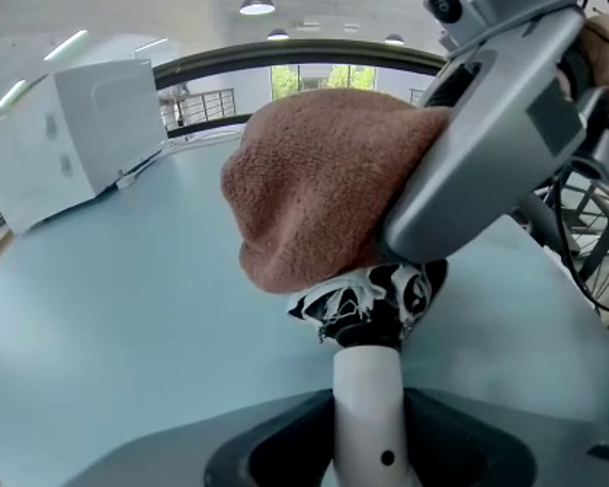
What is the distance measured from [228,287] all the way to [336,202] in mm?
129

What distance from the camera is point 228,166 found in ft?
0.27

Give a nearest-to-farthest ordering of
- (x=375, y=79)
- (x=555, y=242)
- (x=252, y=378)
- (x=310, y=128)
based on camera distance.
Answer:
(x=310, y=128) < (x=252, y=378) < (x=555, y=242) < (x=375, y=79)

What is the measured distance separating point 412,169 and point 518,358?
14.1cm

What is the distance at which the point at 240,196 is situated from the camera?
0.08m

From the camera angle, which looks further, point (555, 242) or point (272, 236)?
point (555, 242)

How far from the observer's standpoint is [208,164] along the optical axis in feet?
1.43

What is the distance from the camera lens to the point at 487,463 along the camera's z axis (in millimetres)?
25

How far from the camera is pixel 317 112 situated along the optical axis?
0.07 metres

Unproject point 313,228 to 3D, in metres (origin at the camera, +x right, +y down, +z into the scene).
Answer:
(0.003, -0.005, 0.077)

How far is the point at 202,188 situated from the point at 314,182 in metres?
0.32

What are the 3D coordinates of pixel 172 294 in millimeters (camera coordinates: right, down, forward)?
(-109, 37, 173)

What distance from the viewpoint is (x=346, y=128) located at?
0.217 ft

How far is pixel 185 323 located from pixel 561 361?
272 mm

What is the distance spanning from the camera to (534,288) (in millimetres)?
122

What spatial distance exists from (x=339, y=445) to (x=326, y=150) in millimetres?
111

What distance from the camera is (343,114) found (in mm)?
68

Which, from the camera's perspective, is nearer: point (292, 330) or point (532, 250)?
point (292, 330)

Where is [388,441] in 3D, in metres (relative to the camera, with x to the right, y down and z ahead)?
(0.028, 0.077, 0.060)

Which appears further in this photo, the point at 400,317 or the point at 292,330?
the point at 292,330

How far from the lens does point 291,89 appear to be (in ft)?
17.71

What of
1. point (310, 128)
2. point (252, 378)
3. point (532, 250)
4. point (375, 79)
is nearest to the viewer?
point (310, 128)

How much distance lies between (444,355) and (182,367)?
162mm
